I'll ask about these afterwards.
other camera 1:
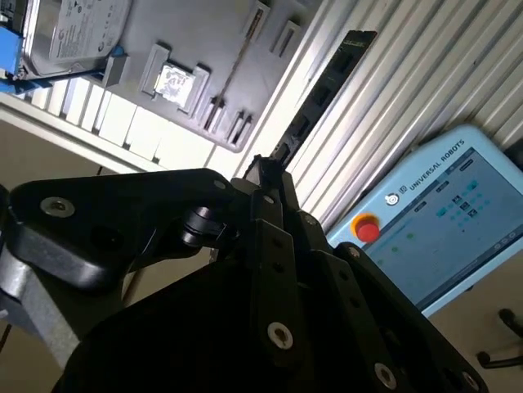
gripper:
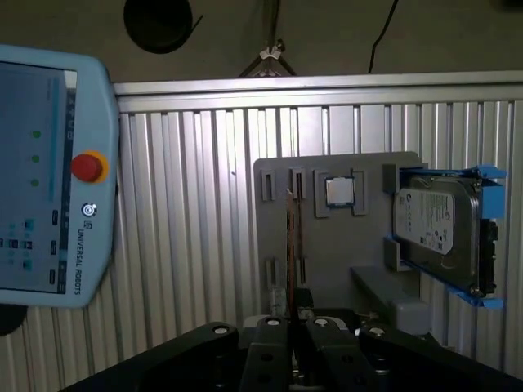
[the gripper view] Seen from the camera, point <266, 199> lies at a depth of 394 mm.
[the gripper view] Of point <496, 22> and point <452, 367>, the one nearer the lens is point <452, 367>.
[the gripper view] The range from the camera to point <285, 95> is 396 mm.
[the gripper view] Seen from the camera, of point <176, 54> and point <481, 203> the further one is point <176, 54>.
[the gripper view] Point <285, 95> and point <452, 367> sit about 358 mm from each other.
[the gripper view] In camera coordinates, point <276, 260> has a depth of 399 mm.
